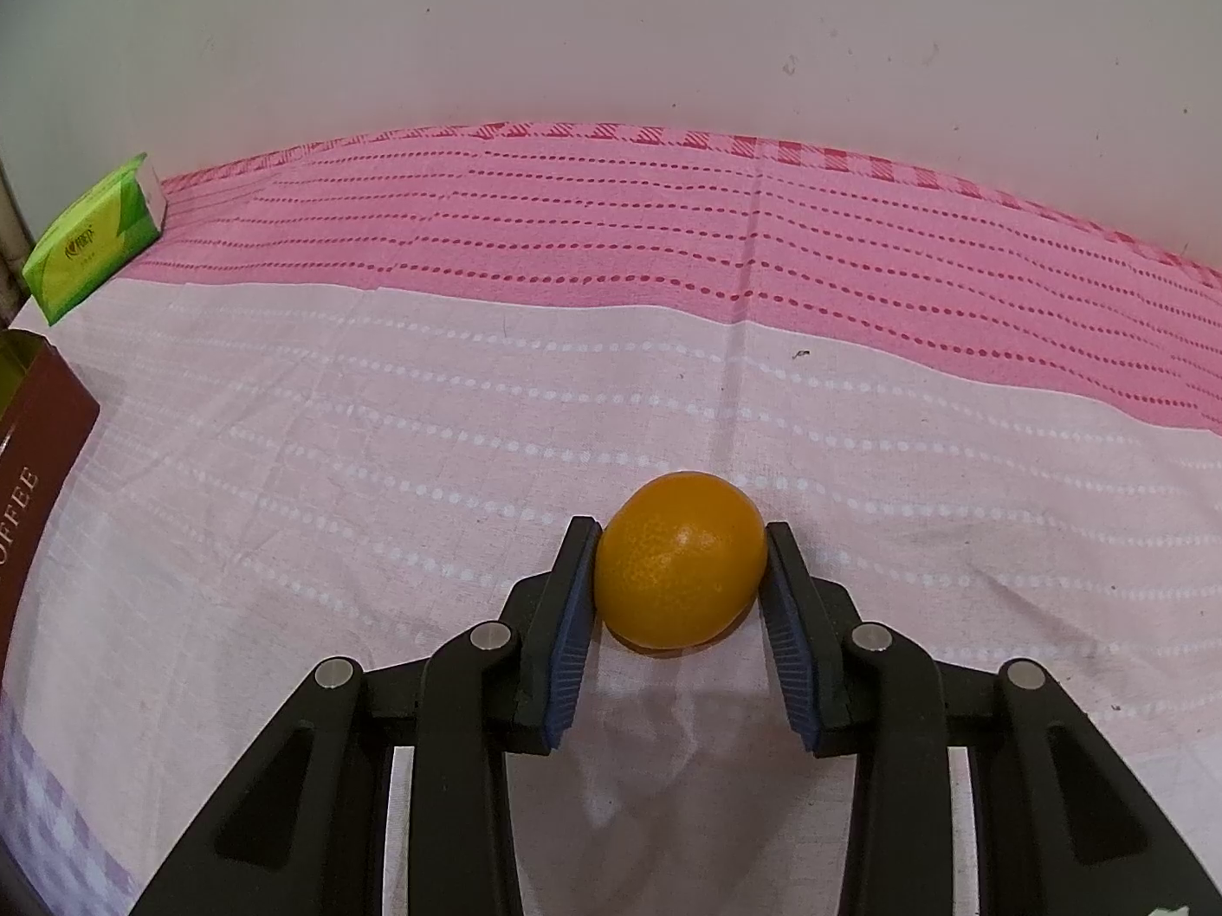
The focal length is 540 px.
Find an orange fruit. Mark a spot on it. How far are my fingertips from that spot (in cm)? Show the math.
Where the fingertips would meet: pixel (680, 546), depth ~ 12.9 cm
Orange fruit: pixel (682, 551), depth ~ 9.7 cm
Ahead = object depth - fingertip depth = 9.7 - 12.9 = -3.2 cm
Right of the fingertips ~ 0.0 cm
Down from the fingertips ~ -0.8 cm
Distance = sqrt(ahead**2 + right**2 + down**2) = sqrt((-3.2)**2 + 0.0**2 + (-0.8)**2) = 3.3 cm
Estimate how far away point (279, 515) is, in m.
0.125
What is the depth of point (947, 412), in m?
0.156
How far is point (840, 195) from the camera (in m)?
0.234
